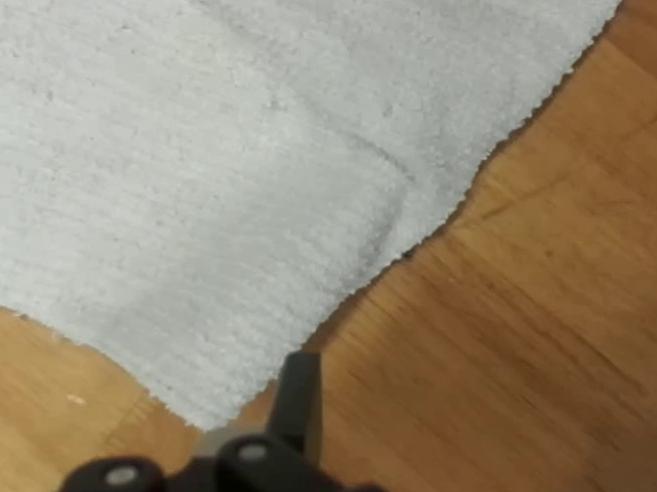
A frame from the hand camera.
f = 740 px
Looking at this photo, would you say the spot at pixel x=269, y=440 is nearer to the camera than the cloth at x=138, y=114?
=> Yep
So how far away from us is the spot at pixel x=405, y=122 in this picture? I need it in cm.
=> Depth: 24.2 centimetres.
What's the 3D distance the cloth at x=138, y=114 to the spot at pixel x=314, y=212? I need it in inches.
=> ~2.5 inches
